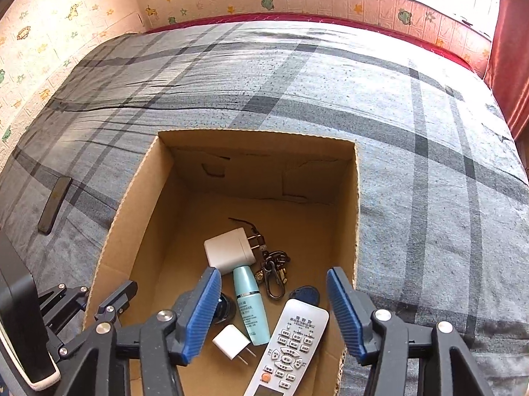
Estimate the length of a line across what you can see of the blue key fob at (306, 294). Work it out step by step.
Real span ≈ 3.1 cm
Opposite edges: (293, 290), (320, 298)
Span in the image = √((320 - 293)² + (298 - 290)²) = 28 px
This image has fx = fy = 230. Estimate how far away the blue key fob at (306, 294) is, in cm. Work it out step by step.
Distance from the camera = focal length · real span / span in the image = 230 · 3.1 / 28 = 25.5 cm
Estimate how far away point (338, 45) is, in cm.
49.1
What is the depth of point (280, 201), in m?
0.291
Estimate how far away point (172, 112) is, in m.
0.419
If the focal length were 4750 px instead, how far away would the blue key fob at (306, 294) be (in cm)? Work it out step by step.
Distance from the camera = focal length · real span / span in the image = 4750 · 3.1 / 28 = 525.9 cm
